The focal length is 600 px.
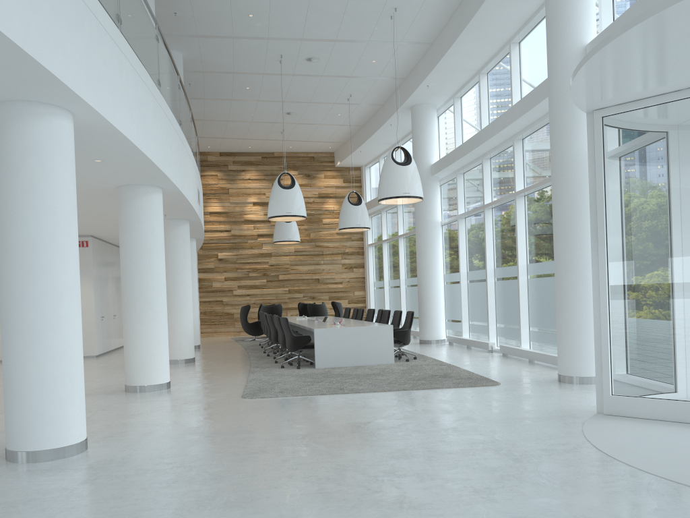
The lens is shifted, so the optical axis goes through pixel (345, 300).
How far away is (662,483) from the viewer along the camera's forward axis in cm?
397

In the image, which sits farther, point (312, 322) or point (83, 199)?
point (312, 322)

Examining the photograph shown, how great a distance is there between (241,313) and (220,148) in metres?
6.38

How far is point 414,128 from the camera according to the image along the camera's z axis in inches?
607

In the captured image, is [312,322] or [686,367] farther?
[312,322]

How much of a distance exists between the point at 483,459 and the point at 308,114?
48.5 ft

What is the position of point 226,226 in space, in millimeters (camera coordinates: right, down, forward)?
(-4321, -2691, 21708)

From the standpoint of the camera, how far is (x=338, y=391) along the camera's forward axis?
323 inches

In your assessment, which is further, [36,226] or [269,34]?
[269,34]

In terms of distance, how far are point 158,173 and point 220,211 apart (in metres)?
13.7

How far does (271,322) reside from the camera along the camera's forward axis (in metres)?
13.4

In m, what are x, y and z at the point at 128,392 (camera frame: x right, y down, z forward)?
(-3.24, 1.38, 8.94)

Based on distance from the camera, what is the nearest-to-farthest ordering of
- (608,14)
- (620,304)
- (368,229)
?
1. (620,304)
2. (608,14)
3. (368,229)

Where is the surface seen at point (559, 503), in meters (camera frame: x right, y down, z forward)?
(1.32, 1.25, 3.69)

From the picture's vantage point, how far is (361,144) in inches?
761

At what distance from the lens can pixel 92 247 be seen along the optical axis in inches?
596

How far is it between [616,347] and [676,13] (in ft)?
10.6

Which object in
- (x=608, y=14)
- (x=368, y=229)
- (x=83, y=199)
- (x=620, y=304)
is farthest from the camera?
(x=368, y=229)

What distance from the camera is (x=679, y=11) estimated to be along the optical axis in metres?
3.95

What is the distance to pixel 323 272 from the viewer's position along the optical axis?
22351 mm

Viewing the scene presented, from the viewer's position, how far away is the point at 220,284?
2168cm

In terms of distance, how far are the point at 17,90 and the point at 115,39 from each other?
62.6 inches

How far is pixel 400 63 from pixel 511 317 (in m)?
6.47
